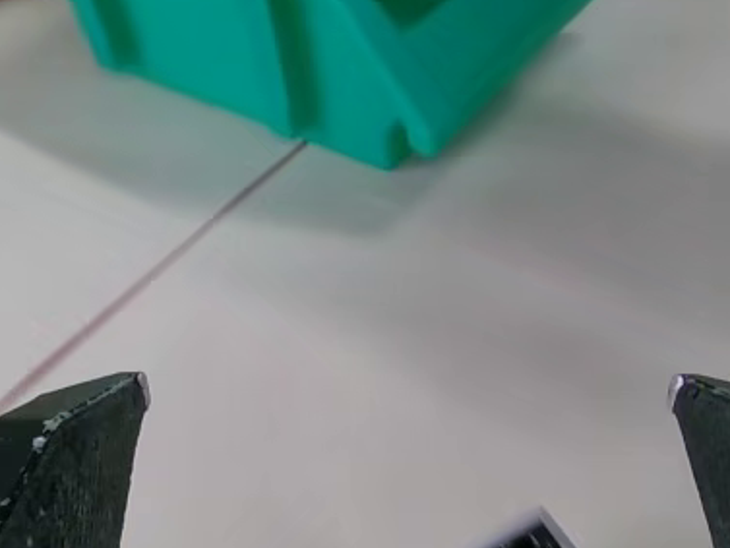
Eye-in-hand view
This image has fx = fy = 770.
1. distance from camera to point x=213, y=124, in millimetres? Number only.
277
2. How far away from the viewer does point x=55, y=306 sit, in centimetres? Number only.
22.4
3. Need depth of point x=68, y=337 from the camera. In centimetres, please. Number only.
21.4
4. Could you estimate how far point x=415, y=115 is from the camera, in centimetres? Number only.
20.4
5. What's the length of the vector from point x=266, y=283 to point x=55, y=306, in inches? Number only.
2.5
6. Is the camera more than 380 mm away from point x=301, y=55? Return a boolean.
False
